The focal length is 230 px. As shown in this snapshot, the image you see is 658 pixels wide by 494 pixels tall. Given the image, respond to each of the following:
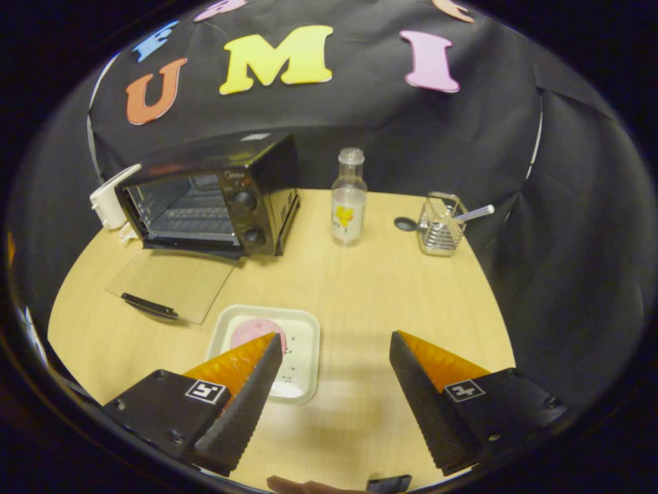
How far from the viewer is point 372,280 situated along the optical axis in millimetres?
390

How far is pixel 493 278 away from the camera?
77.3 cm

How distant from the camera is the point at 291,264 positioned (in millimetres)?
421

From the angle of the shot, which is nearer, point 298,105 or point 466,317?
point 466,317

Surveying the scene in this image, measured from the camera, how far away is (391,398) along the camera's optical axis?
0.694ft

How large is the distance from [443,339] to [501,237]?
2.476 feet

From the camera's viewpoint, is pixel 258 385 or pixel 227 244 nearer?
pixel 258 385

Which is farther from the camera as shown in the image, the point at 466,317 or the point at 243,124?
the point at 243,124

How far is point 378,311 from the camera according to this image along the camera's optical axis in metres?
0.338

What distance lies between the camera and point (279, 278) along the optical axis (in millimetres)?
392

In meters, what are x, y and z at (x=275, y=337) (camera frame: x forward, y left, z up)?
(0.136, 0.037, -0.070)

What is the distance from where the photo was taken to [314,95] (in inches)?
19.56

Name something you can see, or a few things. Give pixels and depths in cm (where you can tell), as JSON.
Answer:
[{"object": "electric oven", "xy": [210, 199]}, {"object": "dark handle", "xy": [149, 306]}, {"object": "pale square tray", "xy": [303, 357], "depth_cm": 26.3}, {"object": "wire holder", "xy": [441, 230]}, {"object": "desk", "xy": [372, 288], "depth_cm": 37.7}, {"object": "bottle", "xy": [348, 195], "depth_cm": 37.6}]

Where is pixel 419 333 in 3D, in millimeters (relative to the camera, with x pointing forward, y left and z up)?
(300, -143, -153)

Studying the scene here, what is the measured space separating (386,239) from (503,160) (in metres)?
0.607

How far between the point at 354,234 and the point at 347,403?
13.36 inches

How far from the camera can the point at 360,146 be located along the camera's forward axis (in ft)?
2.002

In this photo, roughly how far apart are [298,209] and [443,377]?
21.12 inches
